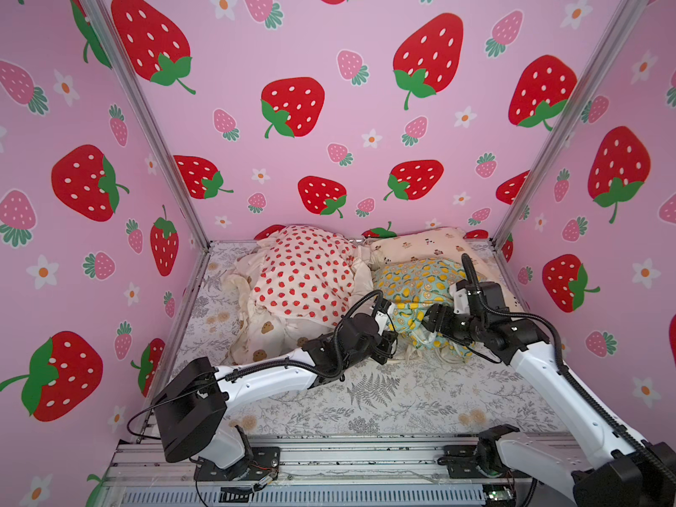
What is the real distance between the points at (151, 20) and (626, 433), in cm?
119.5
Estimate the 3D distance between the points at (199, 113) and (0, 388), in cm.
77.4
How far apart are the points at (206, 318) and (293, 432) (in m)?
0.468
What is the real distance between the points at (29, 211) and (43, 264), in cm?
9.9
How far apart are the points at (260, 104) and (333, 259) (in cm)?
49.8
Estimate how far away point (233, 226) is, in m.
1.229
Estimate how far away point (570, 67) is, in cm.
80.9
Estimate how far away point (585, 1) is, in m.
0.707
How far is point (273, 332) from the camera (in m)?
0.887
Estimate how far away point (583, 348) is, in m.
0.837
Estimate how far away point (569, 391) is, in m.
0.463
